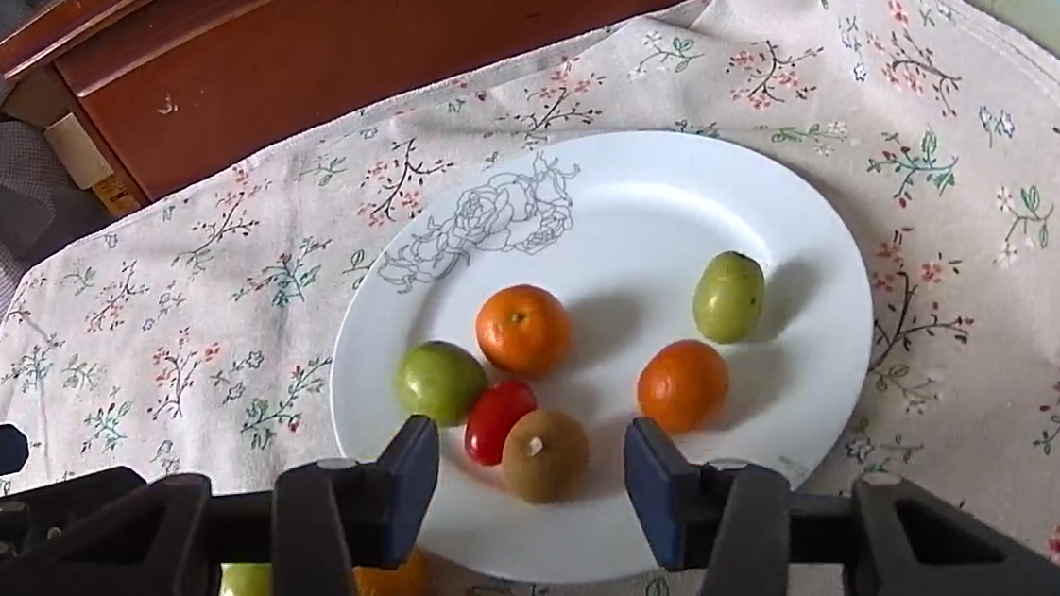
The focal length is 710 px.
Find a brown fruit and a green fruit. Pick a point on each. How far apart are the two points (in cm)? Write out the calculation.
Brown fruit: at (544, 461), depth ~ 20.2 cm
Green fruit: at (727, 295), depth ~ 22.6 cm
Offset across the image ~ 7.8 cm
Depth offset = 22.6 - 20.2 = 2.4 cm
Straight-line distance = sqrt(offset across the image**2 + depth offset**2) = sqrt(7.8**2 + 2.4**2) = 8.2 cm
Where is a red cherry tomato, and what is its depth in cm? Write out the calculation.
Location: (507, 401)
Edge pixels: (470, 457), (521, 382)
Size in pixels = sqrt((521 - 470)**2 + (457 - 382)**2) = 91 px
Physical size ~ 3.0 cm
Depth = focal length * physical size / size in pixels = 710 * 3.0 / 91 = 23.4 cm
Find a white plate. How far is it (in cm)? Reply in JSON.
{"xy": [618, 223], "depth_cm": 29.5}
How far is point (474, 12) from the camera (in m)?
0.372
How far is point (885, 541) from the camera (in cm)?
6.9
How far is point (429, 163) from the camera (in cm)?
35.6
